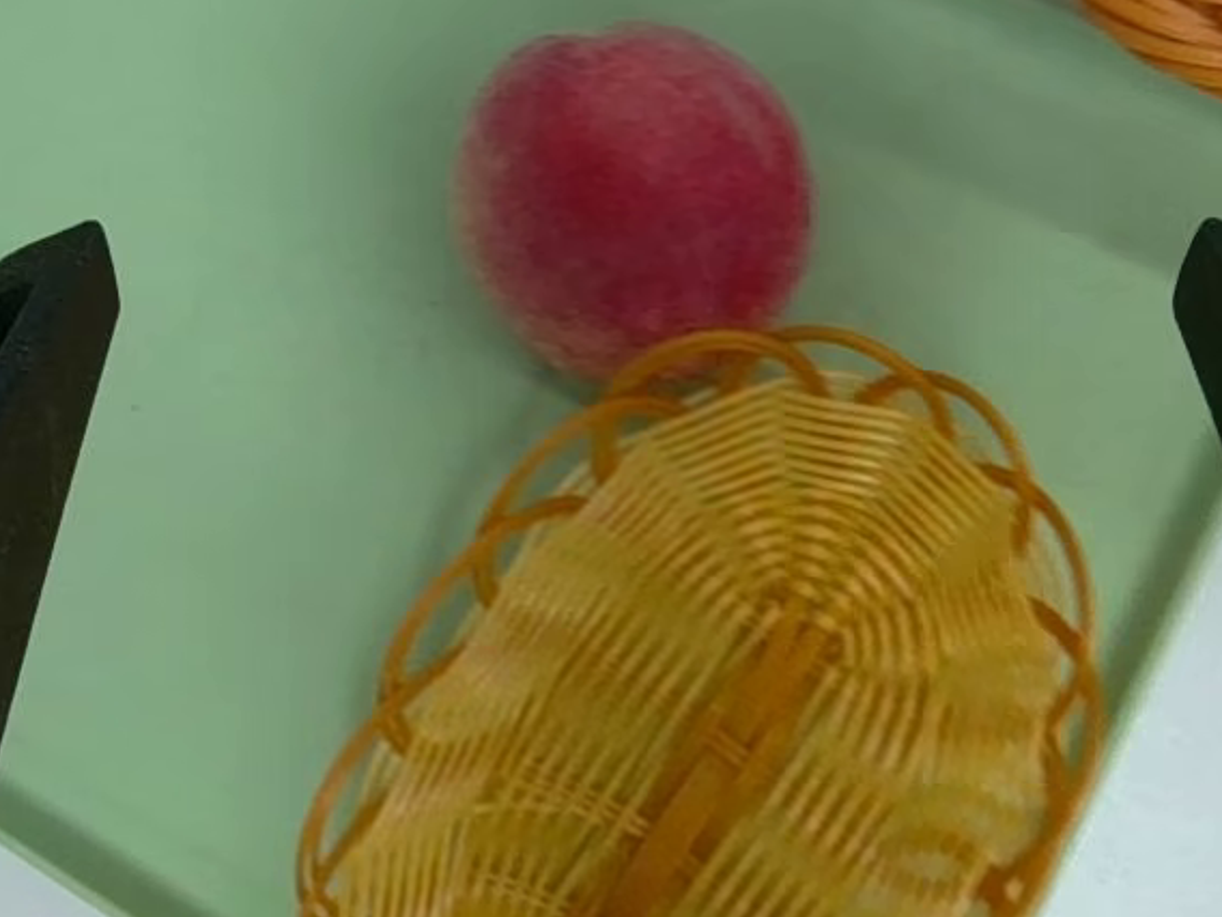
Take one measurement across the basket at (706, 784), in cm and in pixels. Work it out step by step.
True size ≈ 12.6 cm
Edge pixels: (377, 694), (1098, 704)
Size in the image = sqrt((1098 - 377)^2 + (704 - 694)^2) = 721 px
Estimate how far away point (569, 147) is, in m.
0.248
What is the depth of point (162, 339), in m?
0.332
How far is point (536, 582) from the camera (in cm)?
26.7
